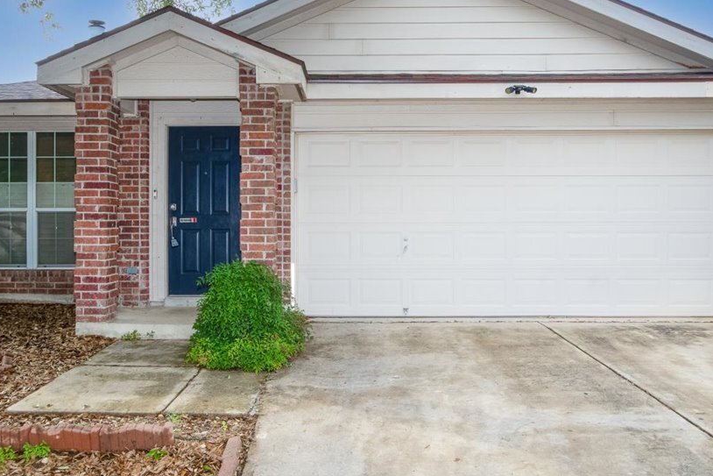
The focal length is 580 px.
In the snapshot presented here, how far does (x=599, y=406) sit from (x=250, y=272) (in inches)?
126

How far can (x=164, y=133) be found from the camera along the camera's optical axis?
729 cm

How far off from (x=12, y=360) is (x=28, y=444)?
2.18 meters

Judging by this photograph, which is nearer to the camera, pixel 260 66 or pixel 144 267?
pixel 260 66

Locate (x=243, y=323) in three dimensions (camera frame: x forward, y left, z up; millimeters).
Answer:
(5438, 1058, -788)

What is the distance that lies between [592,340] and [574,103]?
288 centimetres

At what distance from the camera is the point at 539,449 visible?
3.73 m

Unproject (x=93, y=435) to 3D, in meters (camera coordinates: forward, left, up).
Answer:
(3.66, 1.66, -1.24)

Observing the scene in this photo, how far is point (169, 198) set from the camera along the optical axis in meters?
7.35

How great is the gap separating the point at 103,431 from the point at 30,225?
529 cm

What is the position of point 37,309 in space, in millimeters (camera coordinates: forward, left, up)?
(7548, 4212, -930)

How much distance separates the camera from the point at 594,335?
666 centimetres

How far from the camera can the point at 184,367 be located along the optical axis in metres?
5.29

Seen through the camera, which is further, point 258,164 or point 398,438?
point 258,164

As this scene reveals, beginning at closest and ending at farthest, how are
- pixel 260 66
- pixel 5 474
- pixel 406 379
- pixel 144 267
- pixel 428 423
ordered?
pixel 5 474, pixel 428 423, pixel 406 379, pixel 260 66, pixel 144 267

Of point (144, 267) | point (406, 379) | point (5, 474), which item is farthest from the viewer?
point (144, 267)

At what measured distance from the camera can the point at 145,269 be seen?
7.31 m

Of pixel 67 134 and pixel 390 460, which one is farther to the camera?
pixel 67 134

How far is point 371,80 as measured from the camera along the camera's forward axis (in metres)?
6.91

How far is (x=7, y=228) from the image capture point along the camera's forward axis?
7.89 meters

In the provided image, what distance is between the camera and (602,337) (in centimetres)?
659

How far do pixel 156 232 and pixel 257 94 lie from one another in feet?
7.81

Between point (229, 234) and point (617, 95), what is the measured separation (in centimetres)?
495
